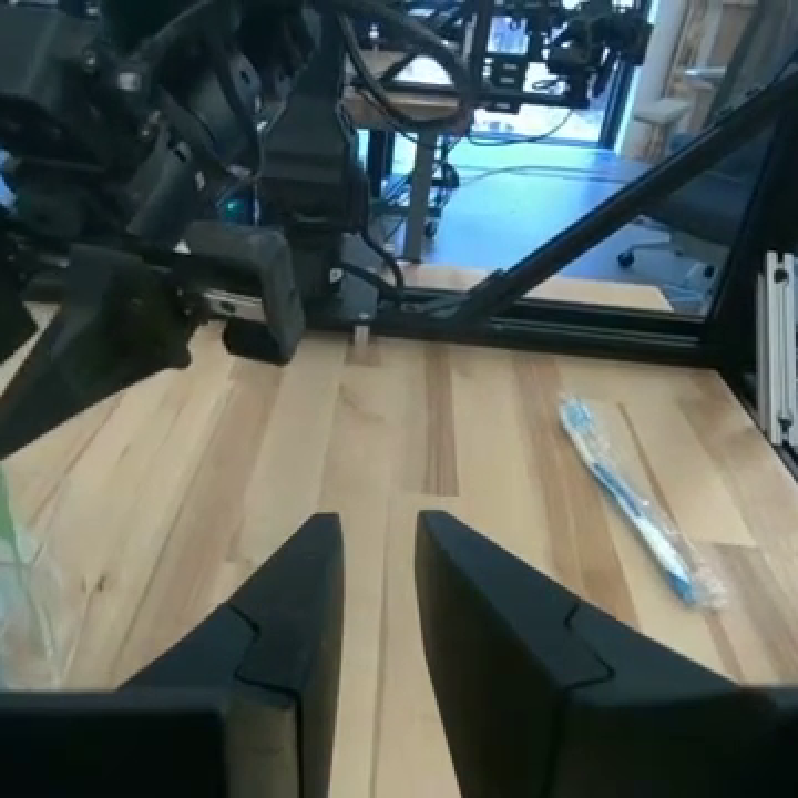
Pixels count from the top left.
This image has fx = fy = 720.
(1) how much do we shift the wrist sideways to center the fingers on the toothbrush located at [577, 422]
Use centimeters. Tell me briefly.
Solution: That's 17.4 centimetres to the right.
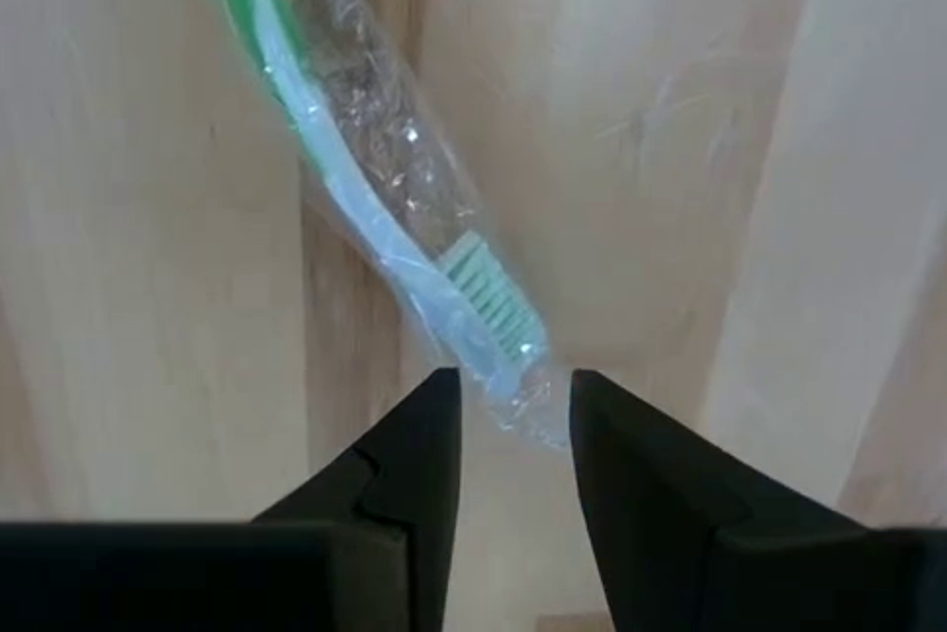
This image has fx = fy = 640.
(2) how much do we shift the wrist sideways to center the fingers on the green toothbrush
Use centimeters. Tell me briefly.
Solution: That's 2.8 centimetres to the left.
